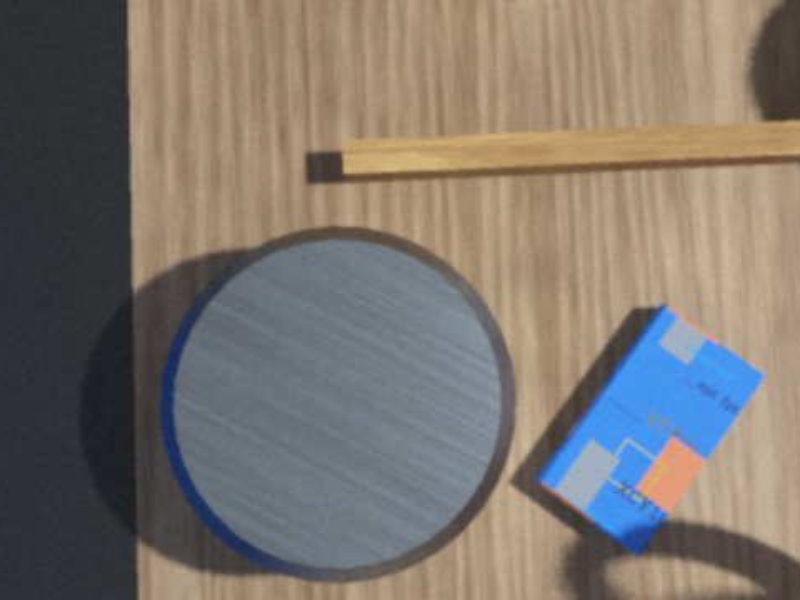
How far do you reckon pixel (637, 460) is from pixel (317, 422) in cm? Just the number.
8.4
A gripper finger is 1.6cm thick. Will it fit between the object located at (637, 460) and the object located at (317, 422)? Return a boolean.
False
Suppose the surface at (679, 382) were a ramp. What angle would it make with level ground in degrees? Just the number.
0
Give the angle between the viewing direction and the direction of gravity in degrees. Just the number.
6
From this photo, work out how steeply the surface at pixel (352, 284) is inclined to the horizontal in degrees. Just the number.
0
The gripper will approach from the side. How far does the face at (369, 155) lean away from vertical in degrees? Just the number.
90
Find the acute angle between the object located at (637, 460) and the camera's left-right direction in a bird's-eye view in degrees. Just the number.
54
